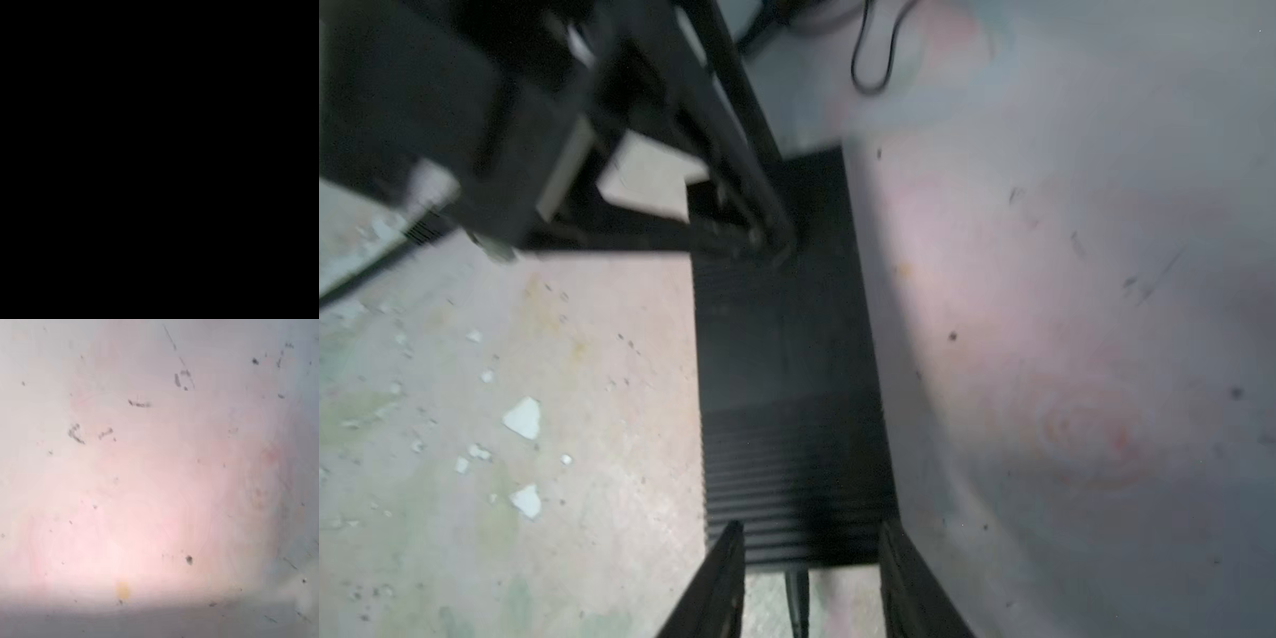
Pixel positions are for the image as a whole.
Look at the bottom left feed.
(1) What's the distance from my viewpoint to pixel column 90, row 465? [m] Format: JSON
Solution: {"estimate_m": 0.126}
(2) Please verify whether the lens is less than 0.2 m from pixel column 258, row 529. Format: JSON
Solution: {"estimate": true}
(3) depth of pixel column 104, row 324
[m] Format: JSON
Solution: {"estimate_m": 0.145}
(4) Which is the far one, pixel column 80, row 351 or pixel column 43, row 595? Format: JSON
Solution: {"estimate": "pixel column 80, row 351"}
